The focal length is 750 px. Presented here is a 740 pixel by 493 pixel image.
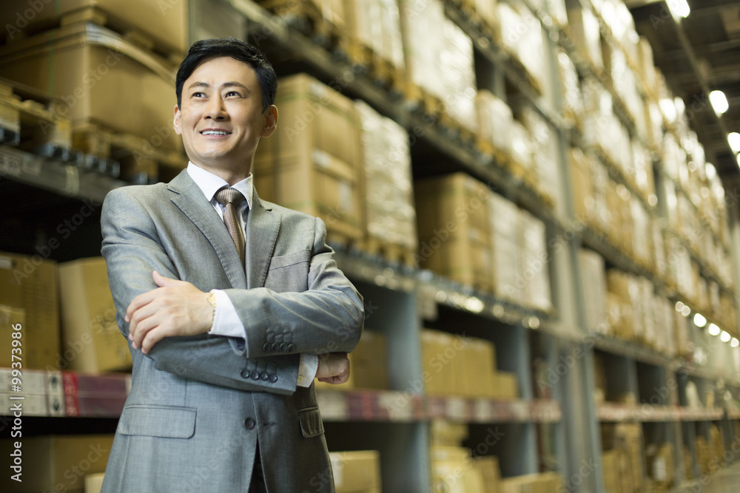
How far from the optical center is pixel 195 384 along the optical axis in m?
1.38

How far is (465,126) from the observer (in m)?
4.53

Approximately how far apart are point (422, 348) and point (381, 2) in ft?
5.82

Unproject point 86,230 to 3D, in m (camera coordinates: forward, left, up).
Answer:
(2.53, 0.96, 0.06)

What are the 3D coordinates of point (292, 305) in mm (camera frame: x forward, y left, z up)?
(1385, 144, -110)

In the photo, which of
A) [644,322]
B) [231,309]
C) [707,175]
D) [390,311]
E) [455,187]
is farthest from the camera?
[707,175]

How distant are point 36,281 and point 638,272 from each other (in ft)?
25.0

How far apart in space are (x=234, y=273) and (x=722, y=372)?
46.8 feet

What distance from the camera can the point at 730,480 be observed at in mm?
10742

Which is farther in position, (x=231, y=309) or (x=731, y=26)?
(x=731, y=26)

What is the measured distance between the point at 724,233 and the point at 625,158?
976 cm

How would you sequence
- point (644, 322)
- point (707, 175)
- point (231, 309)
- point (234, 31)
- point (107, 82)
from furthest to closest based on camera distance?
point (707, 175) → point (644, 322) → point (234, 31) → point (107, 82) → point (231, 309)

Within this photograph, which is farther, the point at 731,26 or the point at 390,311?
the point at 731,26

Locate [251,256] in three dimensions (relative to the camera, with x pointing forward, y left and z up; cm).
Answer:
(153, 24, -2)

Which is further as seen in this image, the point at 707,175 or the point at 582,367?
the point at 707,175

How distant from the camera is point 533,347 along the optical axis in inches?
248

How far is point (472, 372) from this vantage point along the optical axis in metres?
4.46

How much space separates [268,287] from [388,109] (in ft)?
8.12

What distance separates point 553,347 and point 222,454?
4778mm

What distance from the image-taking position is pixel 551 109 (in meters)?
6.26

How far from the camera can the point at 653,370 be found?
9.54 m

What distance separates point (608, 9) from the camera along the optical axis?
839cm

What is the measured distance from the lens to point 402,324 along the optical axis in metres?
3.74
